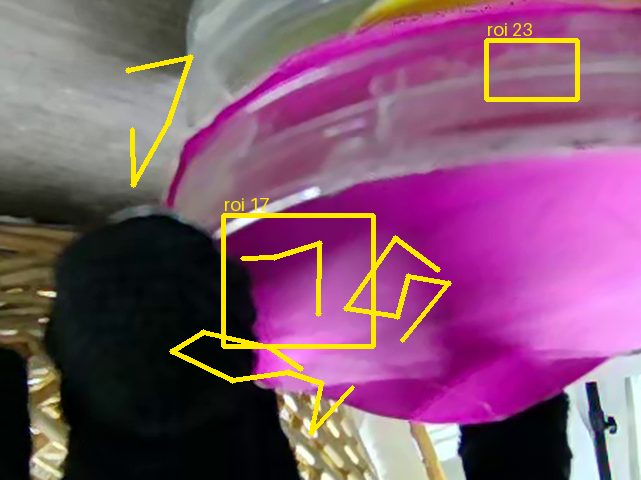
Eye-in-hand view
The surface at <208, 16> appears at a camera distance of 0.109 meters.
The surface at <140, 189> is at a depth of 0.185 meters.
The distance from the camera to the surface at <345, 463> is 0.242 meters.
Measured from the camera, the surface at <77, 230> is 0.205 meters away.
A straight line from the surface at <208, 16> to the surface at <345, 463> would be 0.169 meters long.
